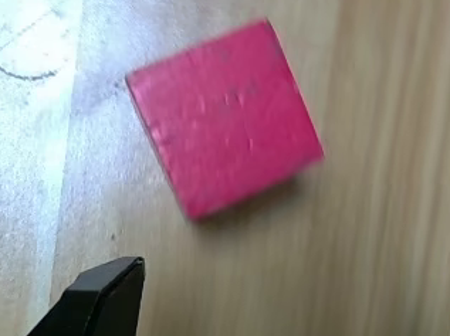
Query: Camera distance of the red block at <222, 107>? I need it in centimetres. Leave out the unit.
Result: 14.1
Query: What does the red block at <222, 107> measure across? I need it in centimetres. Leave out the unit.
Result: 3.9
